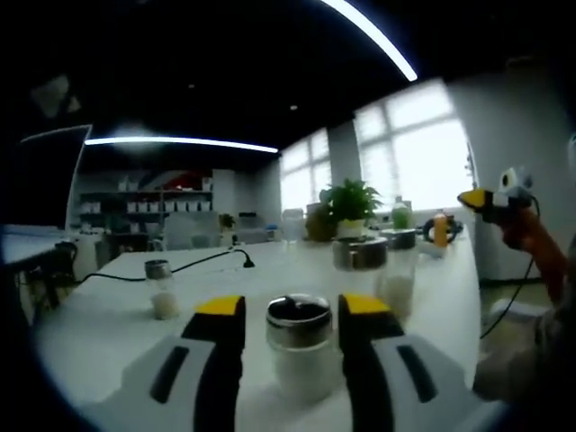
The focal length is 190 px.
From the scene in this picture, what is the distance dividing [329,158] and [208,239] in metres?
2.70

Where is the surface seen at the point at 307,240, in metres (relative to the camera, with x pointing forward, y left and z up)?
(1.218, -0.095, -0.180)

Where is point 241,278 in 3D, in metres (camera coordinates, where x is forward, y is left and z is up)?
(0.454, 0.133, -0.170)

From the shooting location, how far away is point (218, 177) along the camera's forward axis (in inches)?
202.98

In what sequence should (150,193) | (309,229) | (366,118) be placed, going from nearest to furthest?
(309,229), (366,118), (150,193)

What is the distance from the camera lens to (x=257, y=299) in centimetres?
32.1

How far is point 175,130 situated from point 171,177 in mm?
1638

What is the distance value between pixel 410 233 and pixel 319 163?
11.726 ft

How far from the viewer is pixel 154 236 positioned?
2917 millimetres

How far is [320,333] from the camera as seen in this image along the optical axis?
0.09 meters

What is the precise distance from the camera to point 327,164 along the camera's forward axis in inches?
135.37

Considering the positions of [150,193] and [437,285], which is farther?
[150,193]

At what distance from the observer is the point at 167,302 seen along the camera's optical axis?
0.21 m

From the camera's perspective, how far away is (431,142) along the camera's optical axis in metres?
1.80

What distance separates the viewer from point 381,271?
0.497 feet

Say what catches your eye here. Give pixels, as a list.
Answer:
- white table (108, 328)

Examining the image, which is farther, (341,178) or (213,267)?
(341,178)

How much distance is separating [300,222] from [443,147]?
82.83 inches
